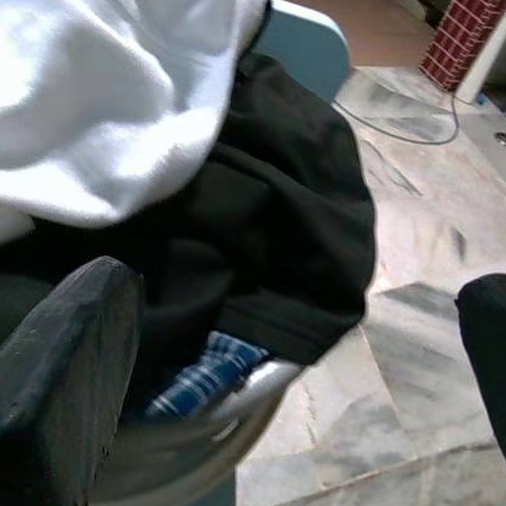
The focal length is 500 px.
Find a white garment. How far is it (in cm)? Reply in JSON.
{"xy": [69, 106], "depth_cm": 17.8}
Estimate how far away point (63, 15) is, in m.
0.180
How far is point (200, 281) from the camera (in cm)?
22.6
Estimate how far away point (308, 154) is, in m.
0.302
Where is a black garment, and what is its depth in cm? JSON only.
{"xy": [257, 253], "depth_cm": 24.7}
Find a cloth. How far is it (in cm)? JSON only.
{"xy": [227, 360], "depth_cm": 22.4}
